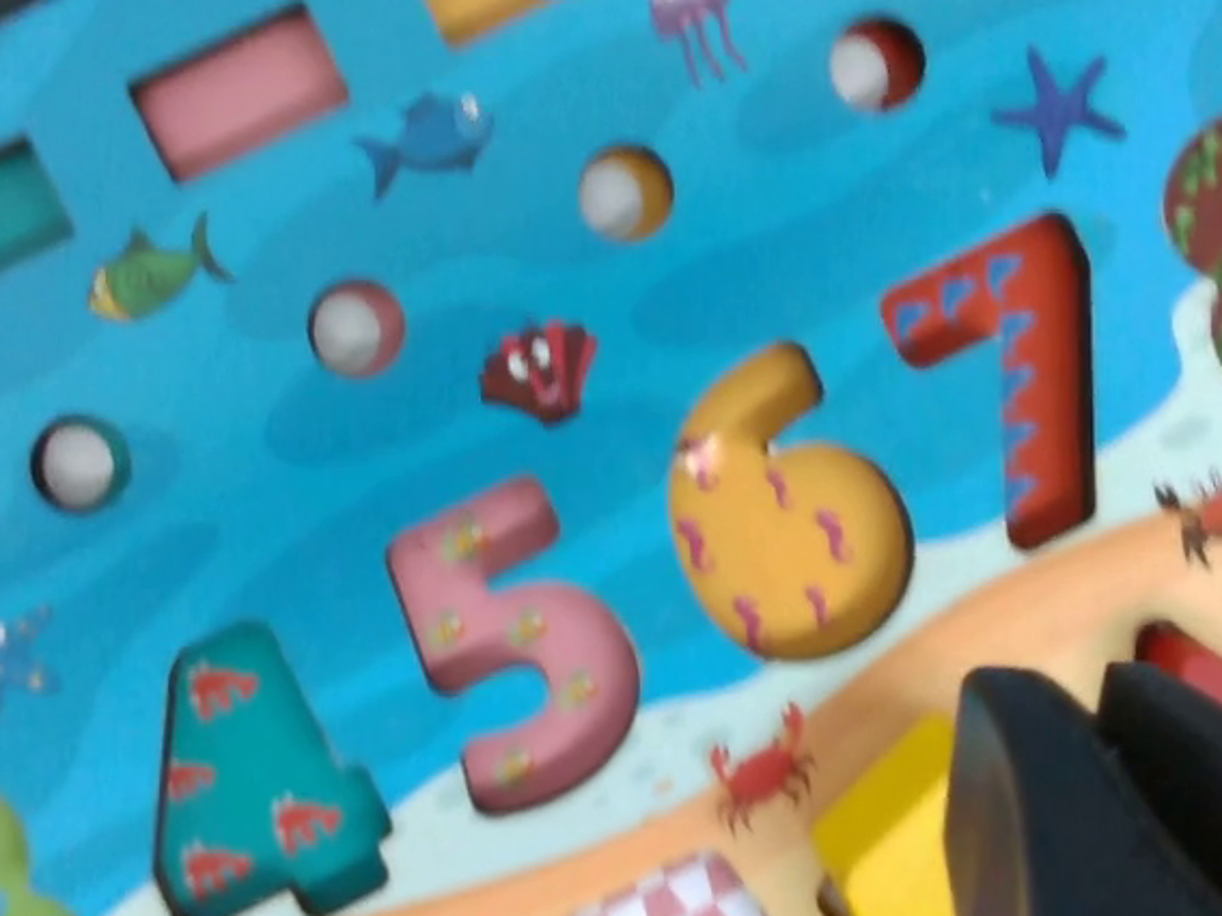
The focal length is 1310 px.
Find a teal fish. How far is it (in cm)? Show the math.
Position in the image: (145, 276)
Opposite edges: (91, 293), (207, 246)
Size in pixels = √((207 - 91)² + (293 - 246)²) = 125 px
Actual size ≈ 1.7 cm
Distance from the camera = focal length × actual size / size in pixels = 1310 × 1.7 / 125 = 17.8 cm
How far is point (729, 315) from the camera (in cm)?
18.2
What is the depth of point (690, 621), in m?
0.180
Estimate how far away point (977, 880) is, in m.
0.109
